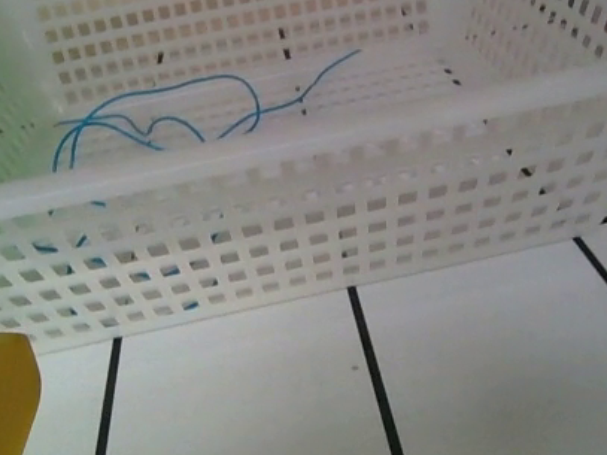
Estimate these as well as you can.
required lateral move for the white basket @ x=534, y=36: right
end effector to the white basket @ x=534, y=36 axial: 0.235 meters
